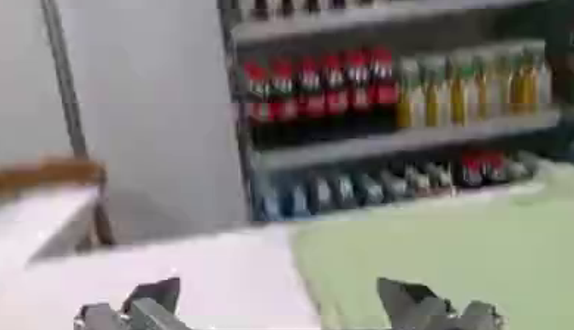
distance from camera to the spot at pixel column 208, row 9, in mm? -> It's 1791 millimetres away.
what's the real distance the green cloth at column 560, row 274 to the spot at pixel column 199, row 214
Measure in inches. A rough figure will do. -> roughly 65 inches
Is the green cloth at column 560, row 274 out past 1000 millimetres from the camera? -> no
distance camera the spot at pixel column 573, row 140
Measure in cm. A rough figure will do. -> It's about 142 centimetres away.
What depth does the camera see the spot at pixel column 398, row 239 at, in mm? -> Approximately 558 millimetres.
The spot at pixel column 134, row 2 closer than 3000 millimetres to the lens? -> yes
